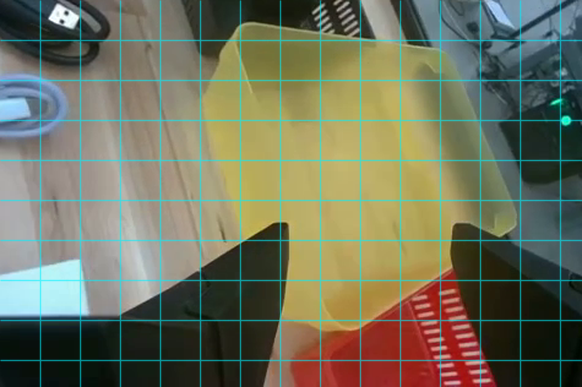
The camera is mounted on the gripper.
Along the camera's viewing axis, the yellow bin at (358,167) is 0.36m out.
